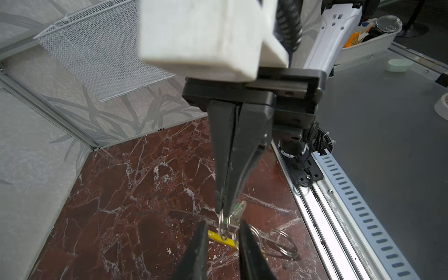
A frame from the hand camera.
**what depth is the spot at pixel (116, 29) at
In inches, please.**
17.0 inches.

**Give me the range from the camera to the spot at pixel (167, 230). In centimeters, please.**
39.4 centimeters.

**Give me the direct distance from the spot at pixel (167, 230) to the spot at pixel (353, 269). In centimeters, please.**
38.8 centimeters.

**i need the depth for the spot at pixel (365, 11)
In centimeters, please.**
29.8 centimeters.

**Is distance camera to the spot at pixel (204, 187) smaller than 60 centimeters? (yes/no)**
Yes.

